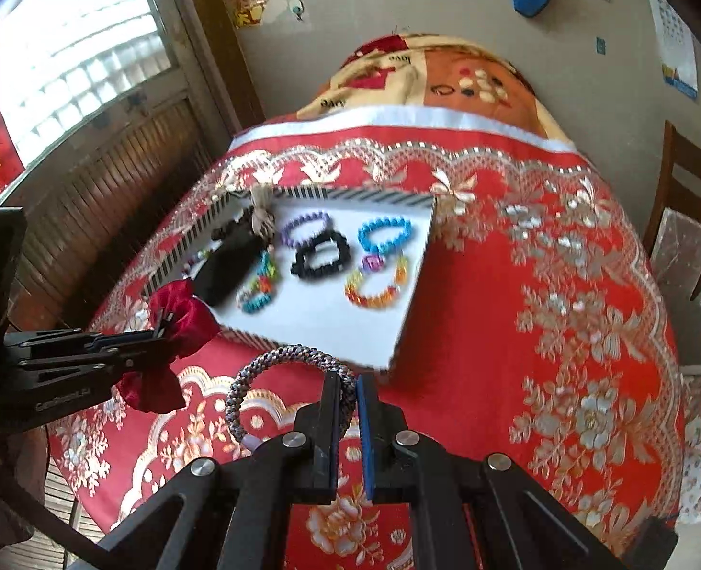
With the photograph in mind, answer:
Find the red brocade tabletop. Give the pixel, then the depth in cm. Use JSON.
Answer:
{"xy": [555, 278], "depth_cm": 27.0}

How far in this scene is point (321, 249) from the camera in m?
0.353

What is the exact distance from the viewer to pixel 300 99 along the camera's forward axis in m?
0.791

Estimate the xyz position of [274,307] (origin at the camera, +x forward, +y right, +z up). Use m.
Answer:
(0.309, -0.082, -0.023)

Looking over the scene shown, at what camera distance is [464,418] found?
0.203 meters

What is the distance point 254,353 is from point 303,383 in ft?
0.211

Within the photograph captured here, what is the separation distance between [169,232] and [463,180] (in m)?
0.522

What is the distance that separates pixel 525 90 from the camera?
18.19 inches

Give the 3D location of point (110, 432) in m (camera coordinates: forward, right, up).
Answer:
(0.233, -0.288, -0.171)

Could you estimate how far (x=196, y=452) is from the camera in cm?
21.5

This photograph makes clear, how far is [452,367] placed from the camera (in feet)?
0.767

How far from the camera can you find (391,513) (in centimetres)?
16.5

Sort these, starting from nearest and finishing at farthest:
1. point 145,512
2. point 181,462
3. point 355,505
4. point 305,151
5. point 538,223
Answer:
point 145,512 → point 355,505 → point 181,462 → point 538,223 → point 305,151

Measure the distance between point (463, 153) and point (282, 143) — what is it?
336 mm

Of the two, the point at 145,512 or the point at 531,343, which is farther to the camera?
the point at 531,343

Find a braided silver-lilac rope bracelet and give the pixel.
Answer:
[261,365]

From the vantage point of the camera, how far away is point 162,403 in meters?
0.161

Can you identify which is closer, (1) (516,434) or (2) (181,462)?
(1) (516,434)

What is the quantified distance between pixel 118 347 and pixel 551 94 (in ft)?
3.089
